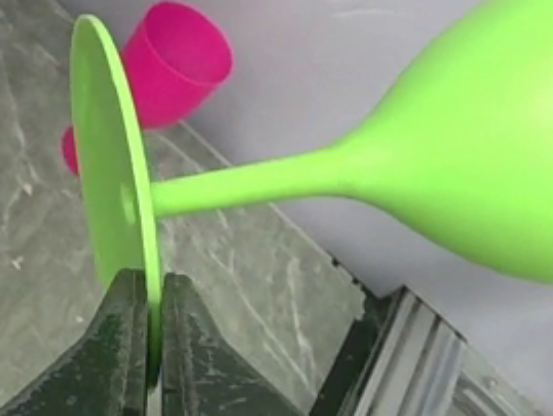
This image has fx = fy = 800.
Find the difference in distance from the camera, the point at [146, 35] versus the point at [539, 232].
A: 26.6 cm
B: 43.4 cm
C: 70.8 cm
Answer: B
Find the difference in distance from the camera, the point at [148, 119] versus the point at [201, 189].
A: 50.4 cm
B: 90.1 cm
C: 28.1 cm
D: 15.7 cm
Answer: A
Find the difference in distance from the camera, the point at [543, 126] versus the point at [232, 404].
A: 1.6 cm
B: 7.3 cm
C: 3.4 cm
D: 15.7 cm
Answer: B
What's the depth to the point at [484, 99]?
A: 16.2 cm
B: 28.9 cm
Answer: A
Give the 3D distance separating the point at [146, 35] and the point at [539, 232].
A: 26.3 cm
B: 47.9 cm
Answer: B
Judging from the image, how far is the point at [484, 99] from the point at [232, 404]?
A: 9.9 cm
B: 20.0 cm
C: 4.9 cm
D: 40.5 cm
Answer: A
